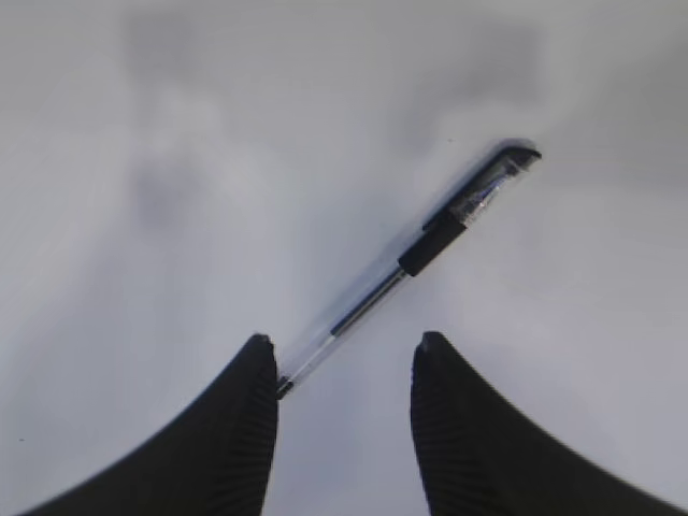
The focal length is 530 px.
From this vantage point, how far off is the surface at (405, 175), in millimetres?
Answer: Roughly 216 millimetres from the viewpoint.
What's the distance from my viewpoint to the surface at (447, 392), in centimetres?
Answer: Around 8.9 centimetres.
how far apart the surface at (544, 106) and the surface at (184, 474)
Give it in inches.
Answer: Around 7.3 inches, point to point.
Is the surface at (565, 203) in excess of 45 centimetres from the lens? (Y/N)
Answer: N.
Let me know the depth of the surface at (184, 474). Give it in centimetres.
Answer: Approximately 6.8 centimetres.
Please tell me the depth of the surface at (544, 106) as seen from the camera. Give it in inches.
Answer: Roughly 8.0 inches.
